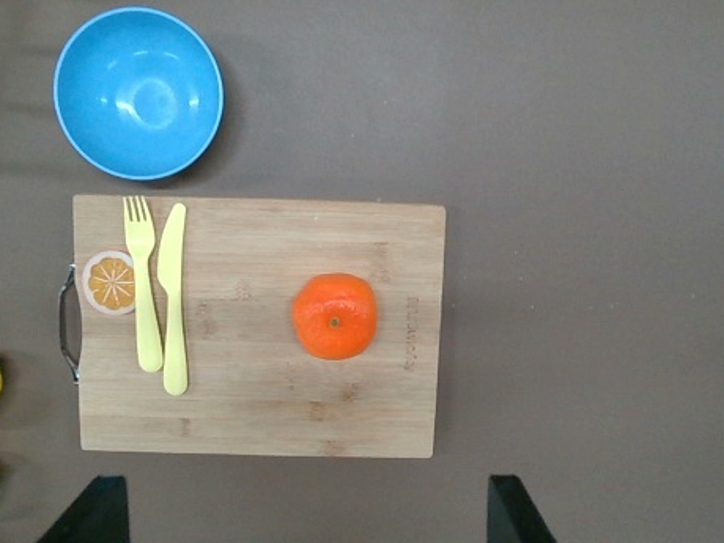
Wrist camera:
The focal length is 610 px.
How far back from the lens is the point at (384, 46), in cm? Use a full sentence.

The camera's distance to the point at (384, 46) comes out to 53.1 cm.

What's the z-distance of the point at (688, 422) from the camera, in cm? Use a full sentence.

In camera coordinates, the point at (688, 422) has a depth of 59.7 cm.

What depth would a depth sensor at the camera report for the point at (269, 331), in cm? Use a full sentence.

Measured from the camera, the point at (269, 331) is 55.2 cm away.

